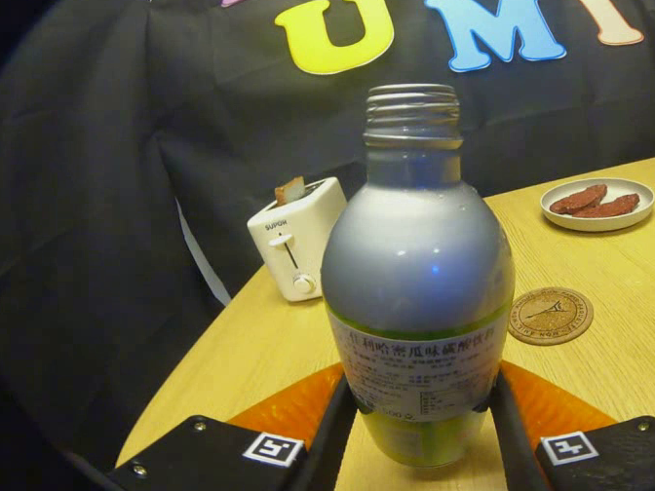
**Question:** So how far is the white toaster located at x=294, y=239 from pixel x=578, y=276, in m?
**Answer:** 0.363

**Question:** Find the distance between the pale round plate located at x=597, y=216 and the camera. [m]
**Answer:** 0.341

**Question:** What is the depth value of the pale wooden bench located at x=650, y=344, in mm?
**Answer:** 151

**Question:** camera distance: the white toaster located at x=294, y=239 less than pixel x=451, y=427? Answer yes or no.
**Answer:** no

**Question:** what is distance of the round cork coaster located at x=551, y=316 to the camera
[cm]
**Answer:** 24.7

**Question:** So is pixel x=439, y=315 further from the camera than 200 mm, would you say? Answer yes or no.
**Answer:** no

